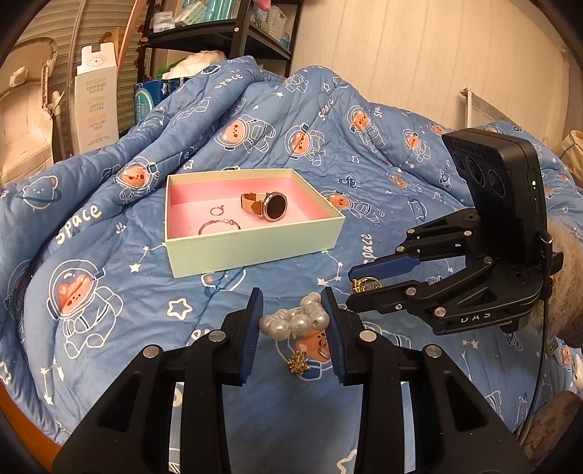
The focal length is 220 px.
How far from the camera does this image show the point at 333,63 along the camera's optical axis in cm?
108.1

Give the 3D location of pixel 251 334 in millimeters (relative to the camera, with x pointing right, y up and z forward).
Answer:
(-17, -43, 89)

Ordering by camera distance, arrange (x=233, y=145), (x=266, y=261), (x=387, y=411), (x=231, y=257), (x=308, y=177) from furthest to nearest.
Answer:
(x=308, y=177)
(x=233, y=145)
(x=266, y=261)
(x=231, y=257)
(x=387, y=411)

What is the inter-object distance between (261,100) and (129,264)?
376 mm

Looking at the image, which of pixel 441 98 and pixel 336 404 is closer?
pixel 336 404

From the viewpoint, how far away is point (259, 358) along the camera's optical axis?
0.154 m

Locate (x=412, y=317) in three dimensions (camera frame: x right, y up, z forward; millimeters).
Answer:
(133, -90, 208)

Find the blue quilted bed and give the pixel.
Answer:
(109, 226)

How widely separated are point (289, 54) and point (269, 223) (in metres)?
1.287

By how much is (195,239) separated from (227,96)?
345mm

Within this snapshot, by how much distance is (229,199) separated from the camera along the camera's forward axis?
0.336m

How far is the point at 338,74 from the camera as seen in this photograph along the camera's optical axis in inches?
43.96

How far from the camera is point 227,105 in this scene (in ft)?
1.262

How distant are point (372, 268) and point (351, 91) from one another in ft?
1.668

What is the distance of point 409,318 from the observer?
0.207 meters

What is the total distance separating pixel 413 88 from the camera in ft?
3.397

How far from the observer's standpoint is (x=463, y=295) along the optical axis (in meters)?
0.102

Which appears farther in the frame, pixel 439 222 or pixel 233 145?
pixel 233 145
